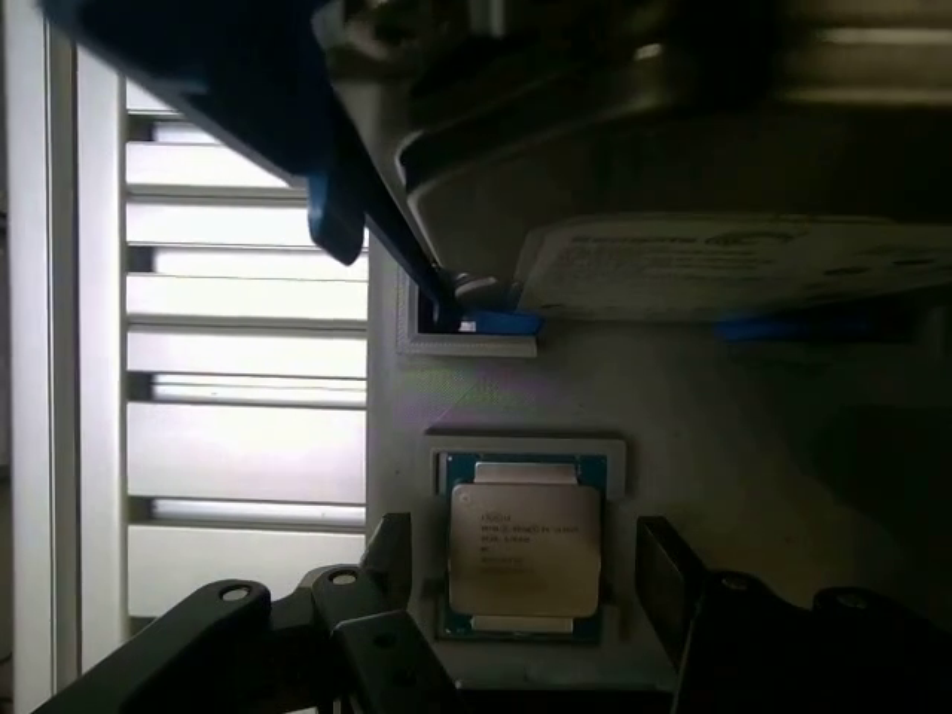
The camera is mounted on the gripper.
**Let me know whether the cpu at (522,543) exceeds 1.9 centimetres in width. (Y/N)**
Y

